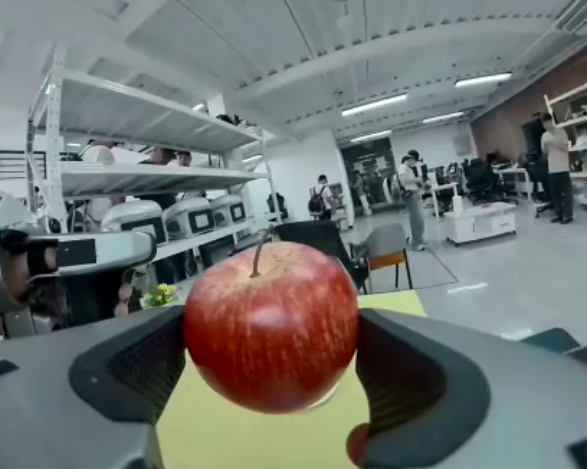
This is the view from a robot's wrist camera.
Depth comparison between the spot at (328, 369) and the spot at (213, 68): which is farther? Answer in a sentence.

The spot at (213, 68), it's more distant.

Which one's nearer, the spot at (439, 235) or the spot at (76, 125)? Tell me briefly.

Going with the spot at (76, 125).

Quick check: how far is the spot at (76, 125) from the spot at (213, 68)? Answer in a sentence.

I get 1.95 m.

What's the distance from my viewpoint to the spot at (154, 266)? Tell me briefly.

1.94 m.

The spot at (324, 88) vs the spot at (445, 197), which is nearer the lens? Tell me briefly.

Going with the spot at (324, 88).

